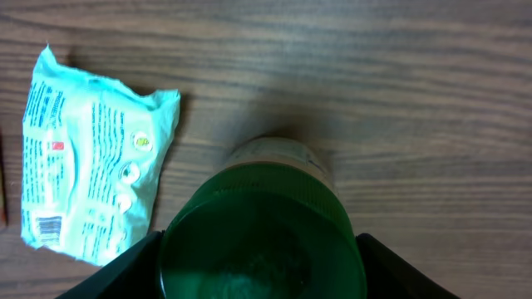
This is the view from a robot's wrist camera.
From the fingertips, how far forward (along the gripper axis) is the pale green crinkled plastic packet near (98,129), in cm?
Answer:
5.7 cm
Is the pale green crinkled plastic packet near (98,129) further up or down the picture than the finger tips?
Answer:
up
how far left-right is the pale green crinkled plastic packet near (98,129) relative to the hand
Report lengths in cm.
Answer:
8.5 cm to the left
